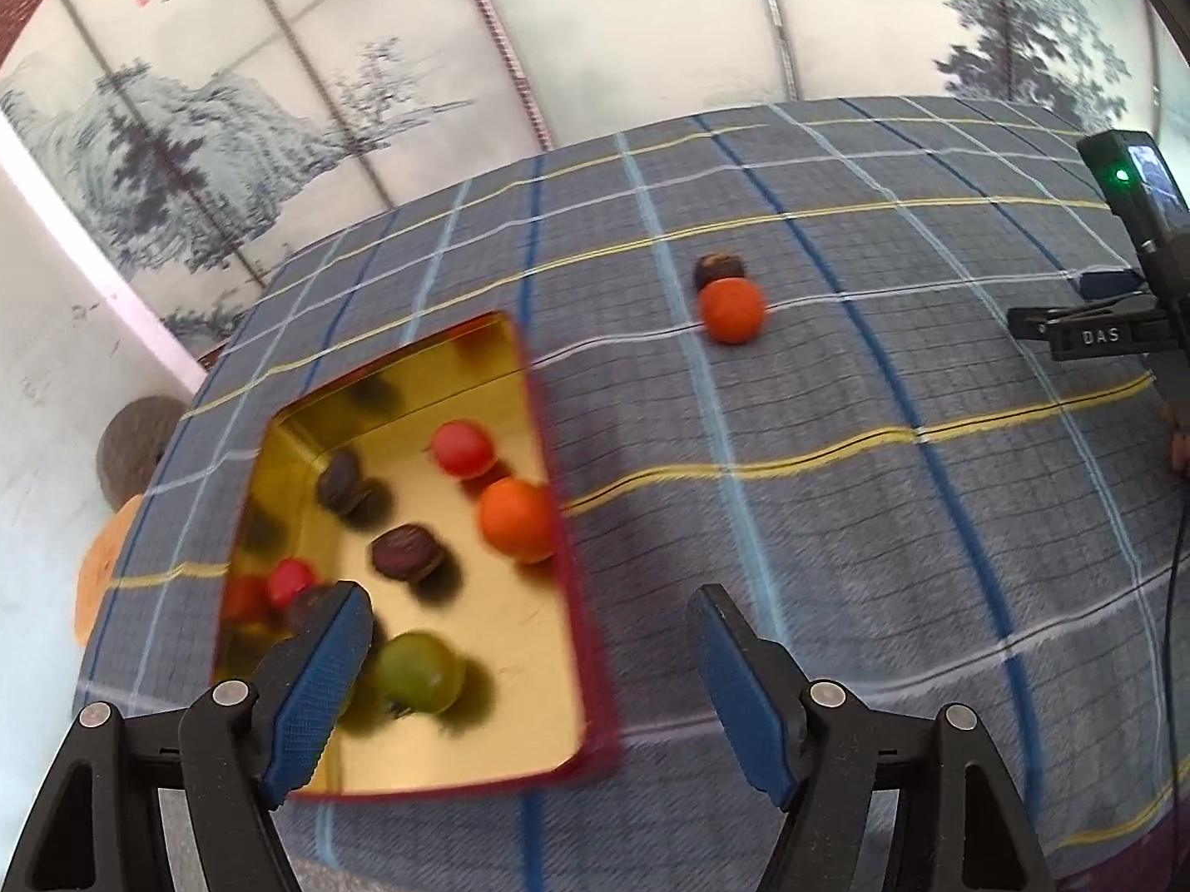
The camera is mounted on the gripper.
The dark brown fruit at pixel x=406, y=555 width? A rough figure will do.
3 centimetres

